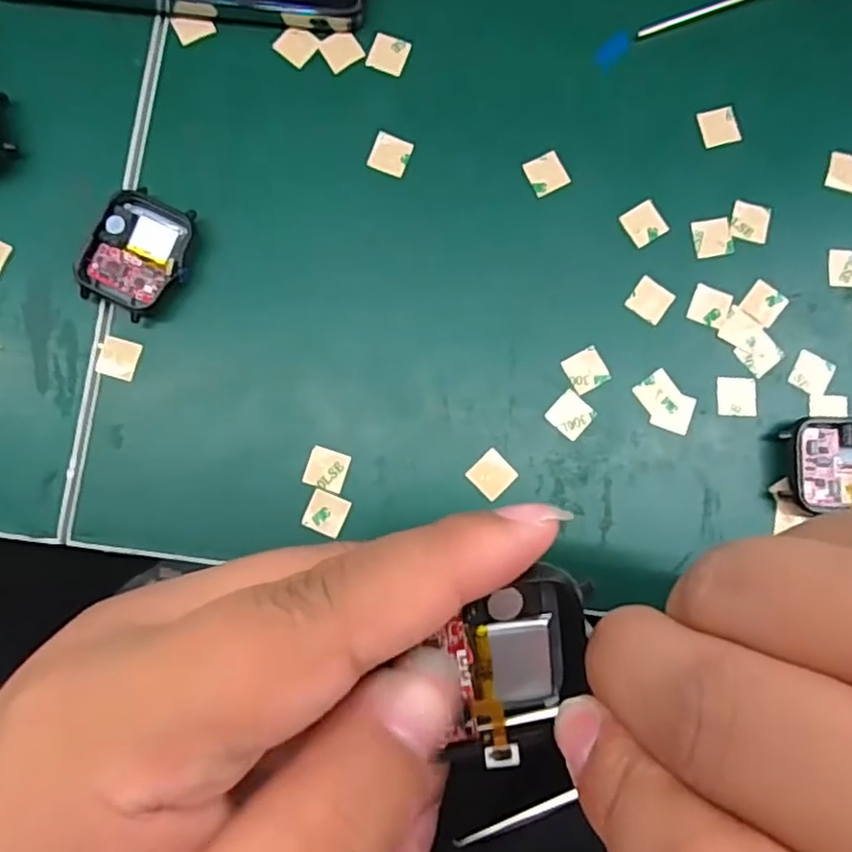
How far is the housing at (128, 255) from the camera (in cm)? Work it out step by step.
Endpoints: (184, 211), (132, 321)
Actual size ≈ 4.8 cm
Apparent size = √((184 - 132)² + (321 - 211)²) = 122 px
Focal length ≈ 640 px
Depth = focal length · actual size / apparent size = 640 · 4.8 / 122 = 25.2 cm
